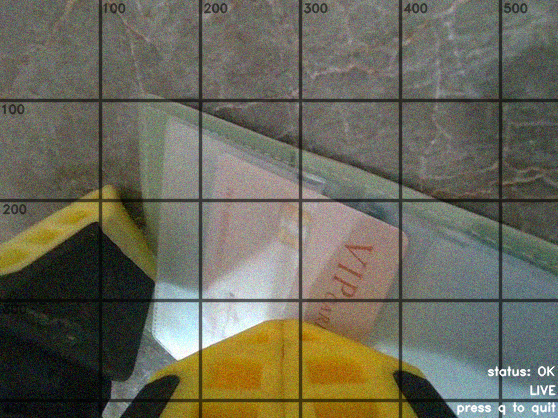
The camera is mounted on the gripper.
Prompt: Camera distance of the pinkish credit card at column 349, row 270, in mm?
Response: Depth: 89 millimetres.

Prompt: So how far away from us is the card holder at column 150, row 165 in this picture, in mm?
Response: Estimated at 127 millimetres.

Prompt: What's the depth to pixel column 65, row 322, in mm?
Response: Roughly 96 millimetres.

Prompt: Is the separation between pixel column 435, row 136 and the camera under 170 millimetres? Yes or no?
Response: Yes

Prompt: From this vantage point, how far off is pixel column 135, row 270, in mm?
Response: Looks like 122 millimetres.

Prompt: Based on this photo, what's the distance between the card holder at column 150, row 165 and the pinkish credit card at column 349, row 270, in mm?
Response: About 83 millimetres.

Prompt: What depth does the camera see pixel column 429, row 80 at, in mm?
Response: Its depth is about 71 millimetres.

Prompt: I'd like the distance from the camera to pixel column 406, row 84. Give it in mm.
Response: It's 73 millimetres away.

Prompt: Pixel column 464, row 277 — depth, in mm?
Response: Its depth is about 75 millimetres.

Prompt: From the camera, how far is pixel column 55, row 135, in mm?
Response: Approximately 161 millimetres.

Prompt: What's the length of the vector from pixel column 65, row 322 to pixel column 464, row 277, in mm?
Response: It's about 106 millimetres.

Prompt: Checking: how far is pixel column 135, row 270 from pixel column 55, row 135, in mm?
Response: About 89 millimetres apart.

